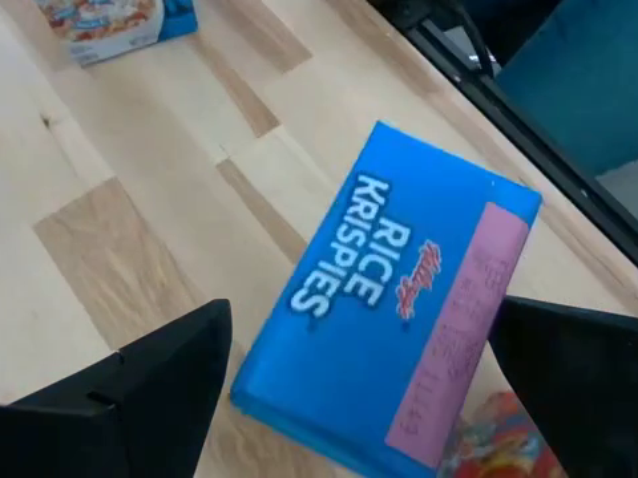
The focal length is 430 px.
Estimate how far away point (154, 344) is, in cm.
7.9
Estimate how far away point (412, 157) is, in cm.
10.1
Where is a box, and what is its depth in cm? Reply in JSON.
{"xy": [100, 27], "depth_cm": 22.9}
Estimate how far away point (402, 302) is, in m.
0.089
